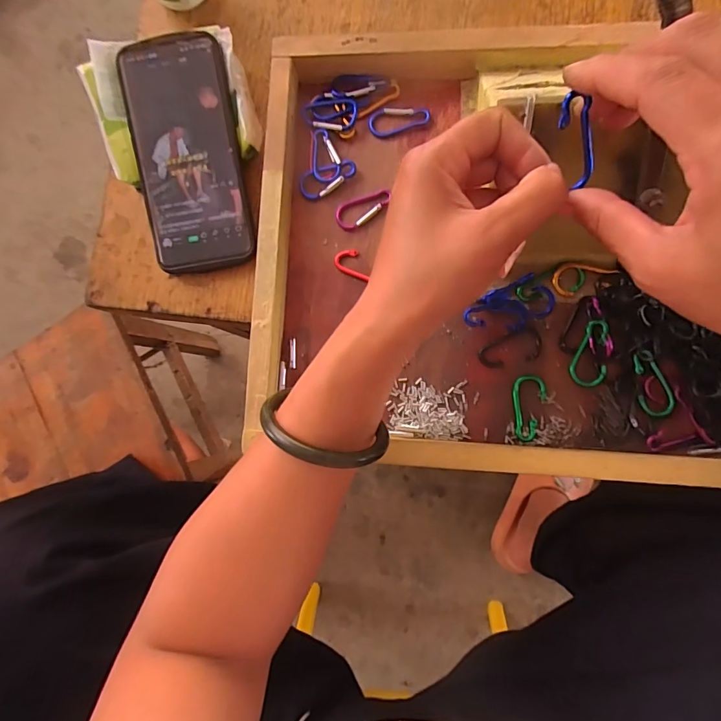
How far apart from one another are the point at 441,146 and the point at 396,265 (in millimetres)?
58

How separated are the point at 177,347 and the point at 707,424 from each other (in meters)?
0.681

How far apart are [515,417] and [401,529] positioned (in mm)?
566

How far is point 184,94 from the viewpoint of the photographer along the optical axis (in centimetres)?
32.7

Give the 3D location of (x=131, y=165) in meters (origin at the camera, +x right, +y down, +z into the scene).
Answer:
(-0.176, -0.151, 0.337)

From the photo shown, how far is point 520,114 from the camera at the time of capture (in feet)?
0.776

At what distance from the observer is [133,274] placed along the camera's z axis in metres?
0.358

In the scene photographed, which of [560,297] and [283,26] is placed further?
[283,26]

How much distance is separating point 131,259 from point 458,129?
0.283 metres

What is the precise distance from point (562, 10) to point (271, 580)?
456mm

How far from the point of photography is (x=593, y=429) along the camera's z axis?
291 mm

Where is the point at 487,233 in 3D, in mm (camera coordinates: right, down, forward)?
(54, -54, 186)

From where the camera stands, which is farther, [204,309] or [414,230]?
[204,309]

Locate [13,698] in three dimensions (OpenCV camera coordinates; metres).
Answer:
(-0.202, 0.197, 0.254)

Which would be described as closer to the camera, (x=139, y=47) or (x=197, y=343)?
(x=139, y=47)

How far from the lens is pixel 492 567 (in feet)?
2.570

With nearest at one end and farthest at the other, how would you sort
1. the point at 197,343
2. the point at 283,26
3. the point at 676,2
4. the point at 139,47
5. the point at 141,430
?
1. the point at 676,2
2. the point at 139,47
3. the point at 283,26
4. the point at 141,430
5. the point at 197,343

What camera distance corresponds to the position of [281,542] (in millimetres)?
233

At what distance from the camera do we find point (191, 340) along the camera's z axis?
0.763 metres

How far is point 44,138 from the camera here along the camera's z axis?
979 mm

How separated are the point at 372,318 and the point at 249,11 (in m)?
0.347

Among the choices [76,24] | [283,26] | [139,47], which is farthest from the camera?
[76,24]

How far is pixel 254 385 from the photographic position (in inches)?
11.52
